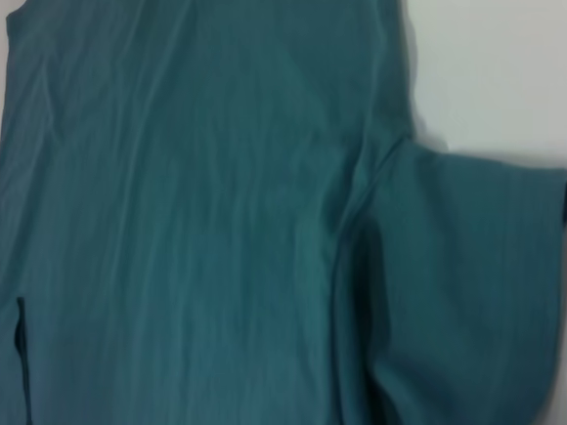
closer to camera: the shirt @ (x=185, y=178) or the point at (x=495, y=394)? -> the point at (x=495, y=394)
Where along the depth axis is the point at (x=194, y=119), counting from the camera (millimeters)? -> 406mm
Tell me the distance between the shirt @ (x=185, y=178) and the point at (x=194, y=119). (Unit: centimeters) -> 4.3cm
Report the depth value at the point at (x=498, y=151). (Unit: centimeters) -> 23.8cm
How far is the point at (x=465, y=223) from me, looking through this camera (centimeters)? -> 23.7cm
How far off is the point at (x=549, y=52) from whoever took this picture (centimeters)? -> 23.3cm
